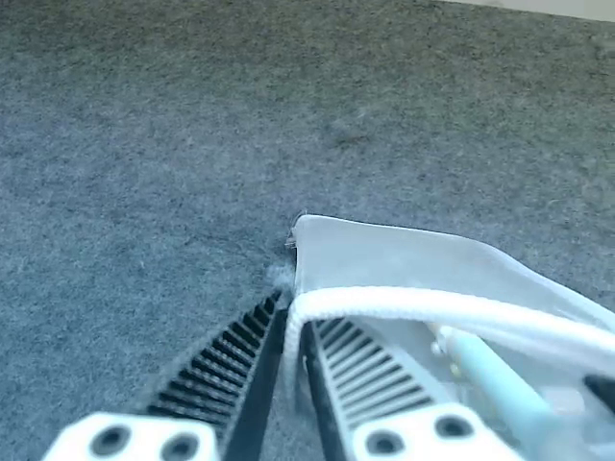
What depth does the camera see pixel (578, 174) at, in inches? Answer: Pixel (578, 174) sits about 13 inches away.
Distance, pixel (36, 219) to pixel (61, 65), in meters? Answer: Roughly 0.16 meters in a straight line.
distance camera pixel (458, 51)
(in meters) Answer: 0.39 meters, roughly.
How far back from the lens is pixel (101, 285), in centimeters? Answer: Roughly 30 centimeters from the viewpoint.
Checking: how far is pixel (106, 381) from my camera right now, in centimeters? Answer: About 27 centimeters.
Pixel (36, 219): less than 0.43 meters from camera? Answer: yes
